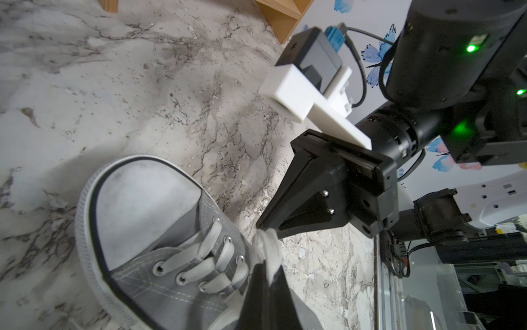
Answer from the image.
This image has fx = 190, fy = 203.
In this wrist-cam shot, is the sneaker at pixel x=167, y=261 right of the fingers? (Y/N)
N
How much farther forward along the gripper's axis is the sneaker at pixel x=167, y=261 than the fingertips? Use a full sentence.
The fingertips would draw level with the sneaker at pixel x=167, y=261 after a forward move of 0.7 in.
